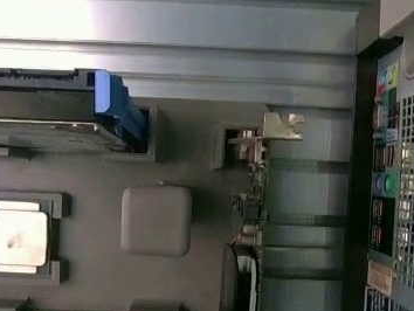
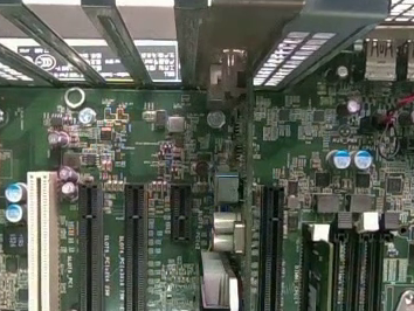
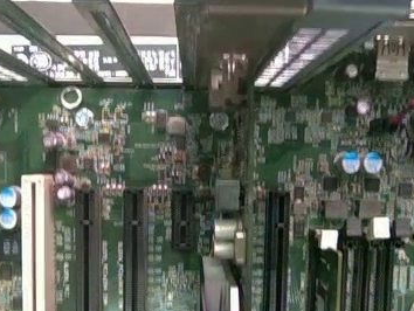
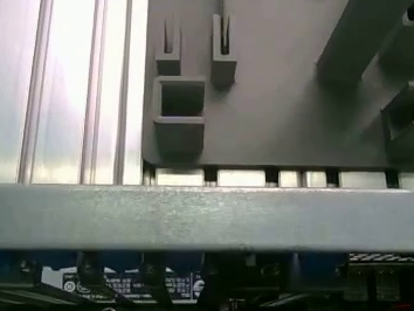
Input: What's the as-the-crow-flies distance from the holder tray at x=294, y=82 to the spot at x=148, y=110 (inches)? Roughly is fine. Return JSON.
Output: {"estimate_in": 4}
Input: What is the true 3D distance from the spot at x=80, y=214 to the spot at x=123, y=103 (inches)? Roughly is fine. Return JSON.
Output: {"estimate_in": 8}
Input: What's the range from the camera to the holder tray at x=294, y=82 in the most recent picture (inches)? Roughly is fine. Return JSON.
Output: {"estimate_in": 13}
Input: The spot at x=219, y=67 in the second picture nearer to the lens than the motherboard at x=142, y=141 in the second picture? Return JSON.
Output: {"estimate": true}
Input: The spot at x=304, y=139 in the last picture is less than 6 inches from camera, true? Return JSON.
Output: {"estimate": false}
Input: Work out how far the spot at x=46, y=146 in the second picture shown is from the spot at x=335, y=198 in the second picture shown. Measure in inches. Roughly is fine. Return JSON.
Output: {"estimate_in": 5}
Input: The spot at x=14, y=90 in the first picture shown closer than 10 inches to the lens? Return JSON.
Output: {"estimate": true}
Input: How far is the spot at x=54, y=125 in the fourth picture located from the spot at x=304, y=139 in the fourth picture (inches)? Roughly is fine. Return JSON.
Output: {"estimate_in": 7}
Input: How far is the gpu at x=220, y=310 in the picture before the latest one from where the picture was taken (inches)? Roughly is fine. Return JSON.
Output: {"estimate_in": 5}
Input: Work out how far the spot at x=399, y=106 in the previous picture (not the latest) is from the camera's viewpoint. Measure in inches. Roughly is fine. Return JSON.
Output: {"estimate_in": 8}
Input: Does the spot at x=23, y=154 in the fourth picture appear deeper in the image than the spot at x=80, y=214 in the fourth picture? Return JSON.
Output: {"estimate": true}
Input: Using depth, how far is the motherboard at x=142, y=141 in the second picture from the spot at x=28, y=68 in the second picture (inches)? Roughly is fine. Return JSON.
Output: {"estimate_in": 2}
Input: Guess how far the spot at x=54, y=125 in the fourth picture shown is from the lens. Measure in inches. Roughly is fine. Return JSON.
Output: {"estimate_in": 12}
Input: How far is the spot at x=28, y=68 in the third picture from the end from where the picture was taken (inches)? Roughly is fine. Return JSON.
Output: {"estimate_in": 7}
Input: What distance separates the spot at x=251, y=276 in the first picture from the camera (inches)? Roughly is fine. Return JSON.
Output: {"estimate_in": 10}
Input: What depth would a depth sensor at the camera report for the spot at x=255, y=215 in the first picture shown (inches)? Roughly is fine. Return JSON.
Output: {"estimate_in": 10}
